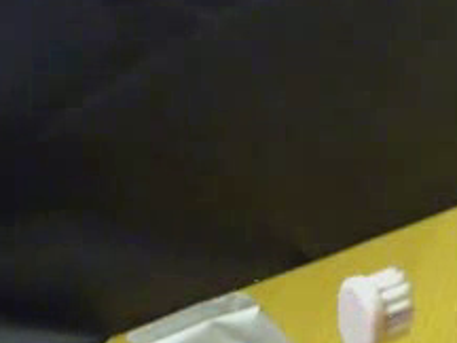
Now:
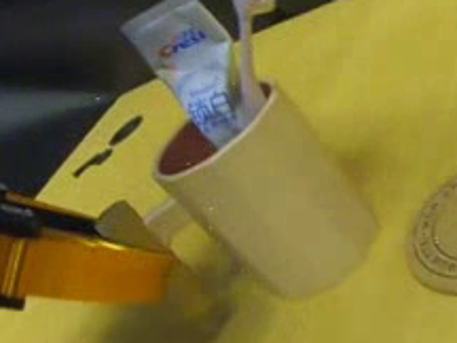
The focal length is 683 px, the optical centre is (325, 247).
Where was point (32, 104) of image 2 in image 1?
[7, 342]
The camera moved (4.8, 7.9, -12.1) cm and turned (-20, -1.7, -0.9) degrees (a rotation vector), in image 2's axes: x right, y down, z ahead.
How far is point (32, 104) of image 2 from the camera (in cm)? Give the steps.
In image 1: (7, 342)
Lens distortion: too large to triangulate
Depth by eye: about 87.2 cm
